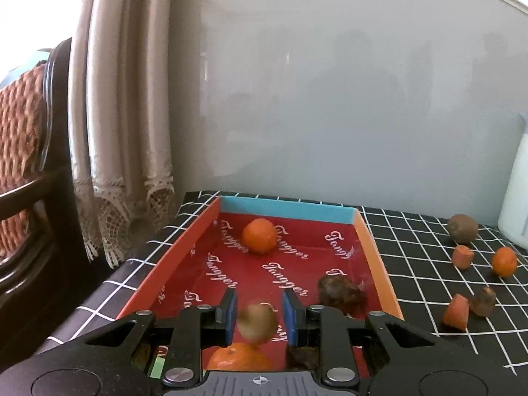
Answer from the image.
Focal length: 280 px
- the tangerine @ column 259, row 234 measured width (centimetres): 3.8
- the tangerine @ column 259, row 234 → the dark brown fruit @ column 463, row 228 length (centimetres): 31.8
